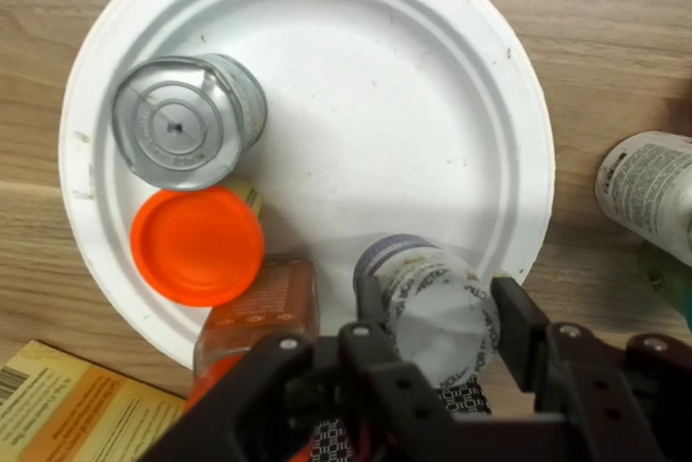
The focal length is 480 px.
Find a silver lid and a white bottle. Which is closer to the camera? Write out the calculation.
Silver lid: pixel (175, 106), depth ~ 15.9 cm
White bottle: pixel (683, 186), depth ~ 17.9 cm
Compare the depths: 15.9 < 17.9
Closer to the camera: silver lid
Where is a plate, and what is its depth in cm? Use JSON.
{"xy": [404, 146], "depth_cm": 22.8}
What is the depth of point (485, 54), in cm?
19.5
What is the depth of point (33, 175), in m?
0.233
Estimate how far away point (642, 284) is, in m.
0.256
